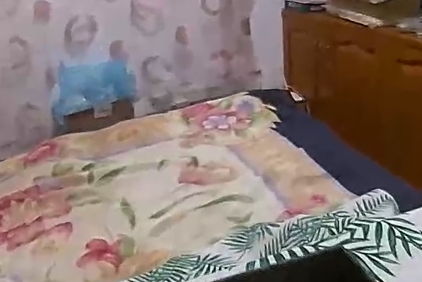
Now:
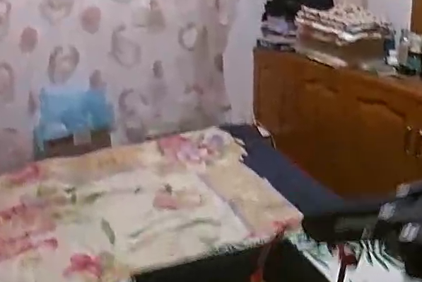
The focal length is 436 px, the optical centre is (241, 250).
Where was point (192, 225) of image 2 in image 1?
[221, 202]
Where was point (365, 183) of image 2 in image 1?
[409, 150]
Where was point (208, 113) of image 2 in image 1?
[237, 78]
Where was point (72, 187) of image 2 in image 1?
[90, 164]
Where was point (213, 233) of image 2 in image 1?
[244, 211]
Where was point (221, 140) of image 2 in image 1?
[251, 107]
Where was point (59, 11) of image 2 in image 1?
out of view
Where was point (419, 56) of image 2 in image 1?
out of view
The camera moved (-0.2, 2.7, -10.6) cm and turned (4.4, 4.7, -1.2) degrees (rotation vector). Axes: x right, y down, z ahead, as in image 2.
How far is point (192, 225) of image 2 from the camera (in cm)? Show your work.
Same point in image 1: (221, 202)
Lens distortion: small
Without the rotation = (221, 202) rotated by (-4.4, -4.7, 1.2) degrees = (186, 235)
Disparity in y = 235 − 225 = 10 px
Pixels from centre = 235 − 250 = -15 px
Depth = (focal length × move down − pixels from centre × move ahead) ÷ disparity = (436 × 2.7 − (-15) × (-10.6)) ÷ 10 = (1177.2 − 159) ÷ 10 = 1018.2 ÷ 10 = 101.8 cm
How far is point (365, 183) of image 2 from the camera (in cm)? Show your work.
Same point in image 1: (409, 150)
Lens distortion: too large to triangulate
Depth by eye ≈ 172.8 cm
